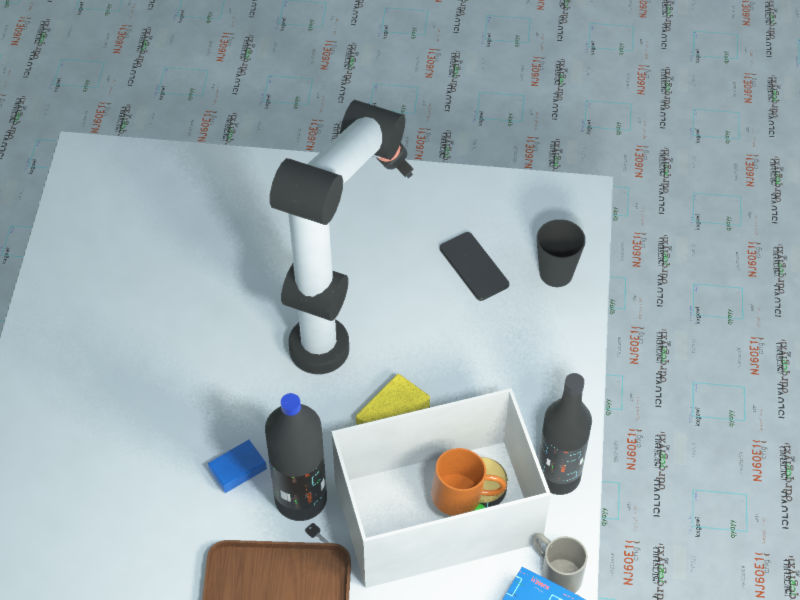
real distance the cup seen at (x=559, y=251) to the bottle seen at (x=296, y=459) (m) = 0.7
lens-to-bottle seen at (x=296, y=459) distance (m) = 2.5
the mug seen at (x=461, y=482) depth value (m) = 2.6
the mug seen at (x=461, y=482) → point (x=297, y=354) length (m) = 0.4
farther from camera (the cup seen at (x=559, y=251) vs point (x=413, y=546)) = cup seen at (x=559, y=251)
direct distance point (x=337, y=59)–point (x=603, y=542) (m) = 1.5
spatial distance point (x=526, y=194) to point (x=413, y=546) (m) = 0.8
point (x=297, y=354) camera depth (m) = 2.8
